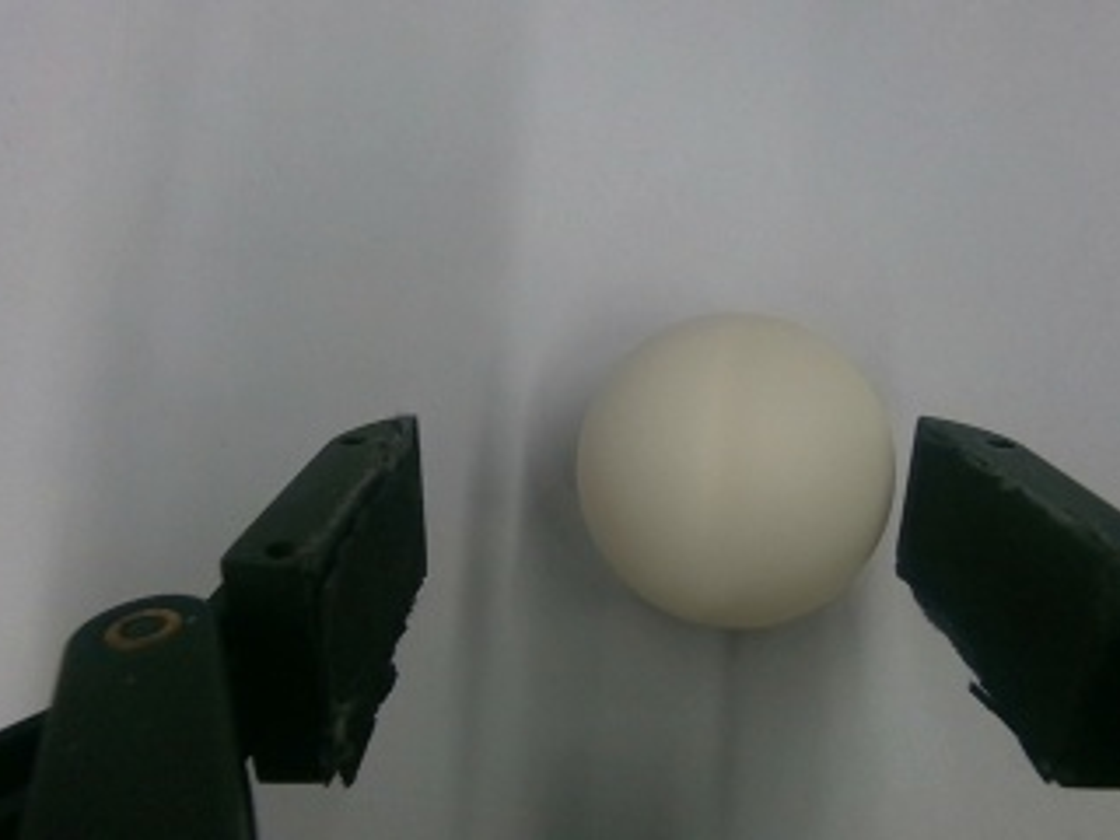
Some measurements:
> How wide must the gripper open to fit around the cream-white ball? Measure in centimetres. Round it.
Approximately 4 centimetres.
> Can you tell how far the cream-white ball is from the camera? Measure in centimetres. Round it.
Maybe 8 centimetres.
